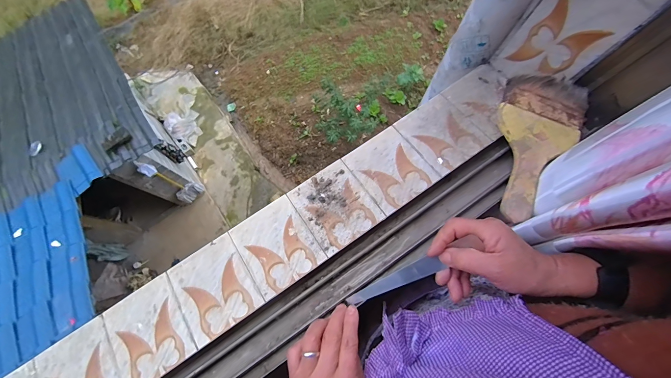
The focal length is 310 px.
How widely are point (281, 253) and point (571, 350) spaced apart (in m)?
0.320

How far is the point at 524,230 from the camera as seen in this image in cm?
35.6

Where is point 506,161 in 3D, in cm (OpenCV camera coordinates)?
(23.3, -3.7, 41.8)

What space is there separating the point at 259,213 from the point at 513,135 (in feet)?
1.196

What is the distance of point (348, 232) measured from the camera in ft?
1.402

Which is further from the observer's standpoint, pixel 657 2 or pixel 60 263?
pixel 60 263

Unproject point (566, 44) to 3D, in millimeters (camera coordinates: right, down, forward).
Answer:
(299, -186, 397)

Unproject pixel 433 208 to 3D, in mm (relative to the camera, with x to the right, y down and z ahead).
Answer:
(129, 26, 406)

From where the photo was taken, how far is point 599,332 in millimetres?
216

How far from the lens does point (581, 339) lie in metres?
0.219

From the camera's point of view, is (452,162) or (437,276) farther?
(452,162)

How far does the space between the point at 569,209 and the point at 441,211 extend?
0.141 m

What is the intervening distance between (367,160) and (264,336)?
278 mm

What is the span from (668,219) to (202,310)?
1.564ft

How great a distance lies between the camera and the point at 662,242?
22.5 cm

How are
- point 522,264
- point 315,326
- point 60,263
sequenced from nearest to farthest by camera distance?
point 522,264
point 315,326
point 60,263

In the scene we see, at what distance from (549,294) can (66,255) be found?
287.2 cm

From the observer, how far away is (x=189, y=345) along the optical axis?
392 millimetres

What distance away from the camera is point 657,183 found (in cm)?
20.7

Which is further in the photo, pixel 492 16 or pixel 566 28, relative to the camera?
pixel 492 16

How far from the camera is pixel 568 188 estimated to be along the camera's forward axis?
32.8 cm

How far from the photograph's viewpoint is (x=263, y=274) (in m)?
0.417

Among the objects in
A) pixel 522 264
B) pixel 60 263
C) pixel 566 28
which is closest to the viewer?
pixel 522 264
